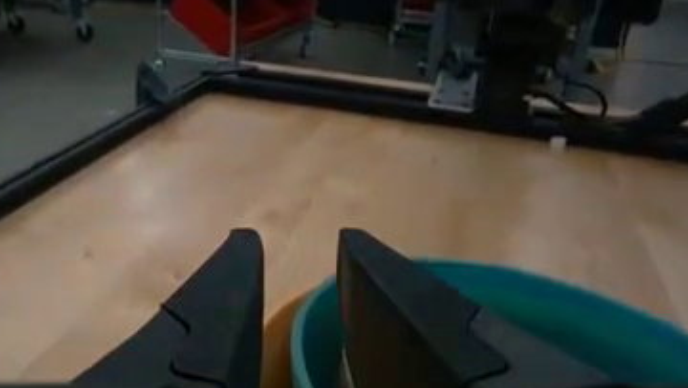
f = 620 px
Pixel <218, 73> and pixel <394, 52>: which one is nearer to the camera?
1) pixel <394, 52>
2) pixel <218, 73>
Answer:
2
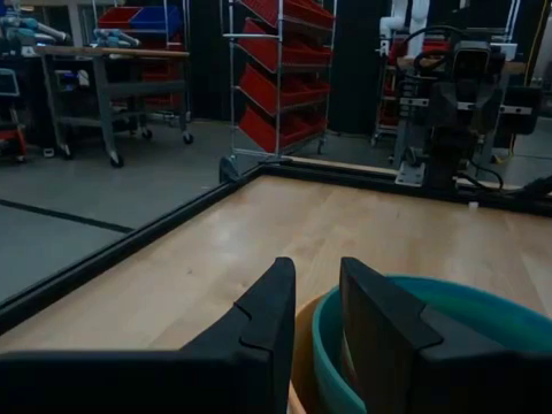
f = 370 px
Pixel <182, 224> and pixel <52, 150>: which one is nearer to the camera?
1) pixel <182, 224>
2) pixel <52, 150>
Answer:
1
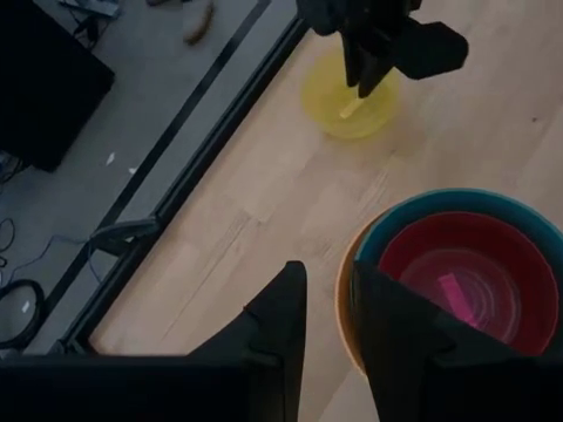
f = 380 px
Pixel <344, 337> and pixel <173, 319>: which one is nearer to the camera?
1) pixel <344, 337>
2) pixel <173, 319>
Answer:
1
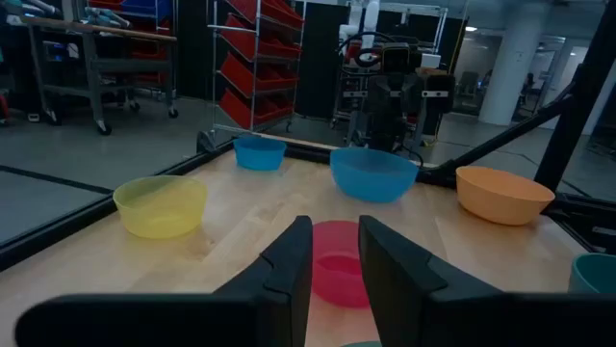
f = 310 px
Pixel <580, 131> and pixel <67, 281>: which one is nearer to the camera?
1) pixel <67, 281>
2) pixel <580, 131>
Answer:
1
